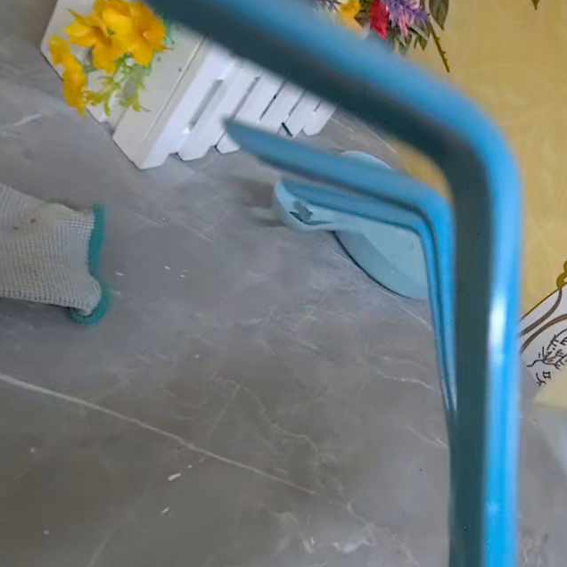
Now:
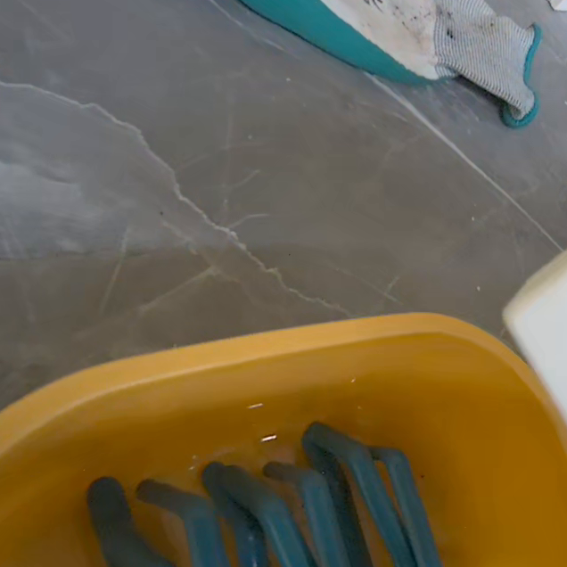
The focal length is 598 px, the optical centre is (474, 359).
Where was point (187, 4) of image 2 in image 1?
out of view
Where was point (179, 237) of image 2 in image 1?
out of view
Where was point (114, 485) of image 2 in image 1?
out of view
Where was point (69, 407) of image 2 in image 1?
out of view
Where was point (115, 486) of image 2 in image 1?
out of view
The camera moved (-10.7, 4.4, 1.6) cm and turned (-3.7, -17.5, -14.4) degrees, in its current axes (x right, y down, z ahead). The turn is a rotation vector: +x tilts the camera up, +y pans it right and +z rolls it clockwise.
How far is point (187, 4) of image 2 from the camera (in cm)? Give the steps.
In image 1: out of view, so can't triangulate
Depth by eye ≈ 23.0 cm
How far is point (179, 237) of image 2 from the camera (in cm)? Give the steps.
In image 1: out of view, so can't triangulate
Depth by eye ≈ 20.2 cm
